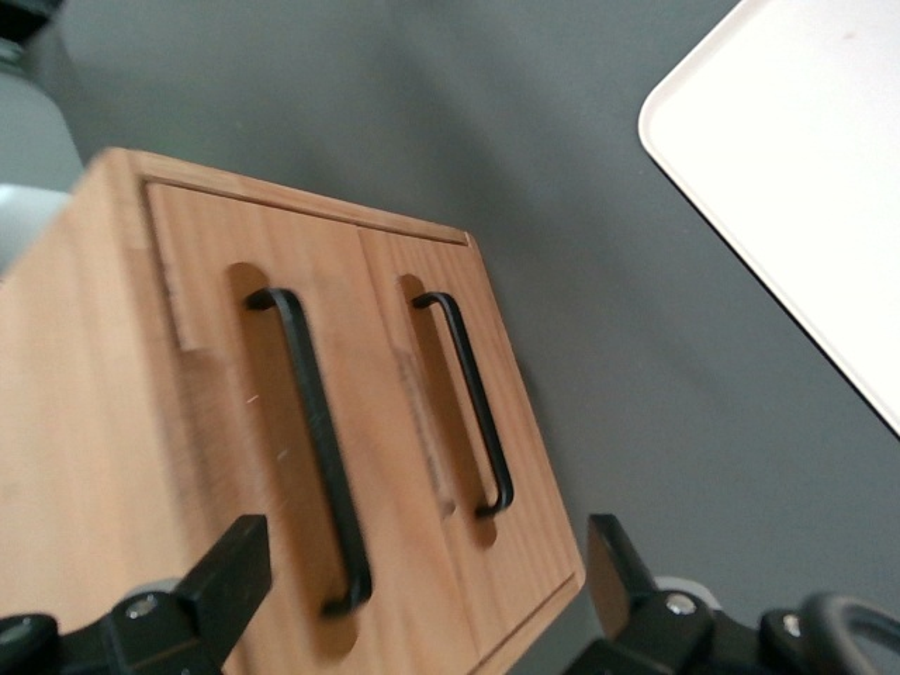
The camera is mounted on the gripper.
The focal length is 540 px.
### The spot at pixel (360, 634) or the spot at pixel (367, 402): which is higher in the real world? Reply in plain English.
The spot at pixel (360, 634) is higher.

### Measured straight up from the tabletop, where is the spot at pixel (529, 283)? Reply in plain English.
It's 0mm up.

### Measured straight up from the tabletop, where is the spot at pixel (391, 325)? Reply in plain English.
It's 168mm up.

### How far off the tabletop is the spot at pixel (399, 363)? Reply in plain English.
Its height is 171mm.

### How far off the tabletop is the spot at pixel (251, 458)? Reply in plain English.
It's 296mm up.

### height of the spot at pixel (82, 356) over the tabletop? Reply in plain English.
It's 337mm up.

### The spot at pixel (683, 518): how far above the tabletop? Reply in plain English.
Its height is 0mm.

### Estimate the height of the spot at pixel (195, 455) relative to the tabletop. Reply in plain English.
Its height is 321mm.

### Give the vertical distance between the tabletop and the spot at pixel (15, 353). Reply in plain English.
It's 341mm up.

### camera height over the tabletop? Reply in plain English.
The camera is at 446mm.

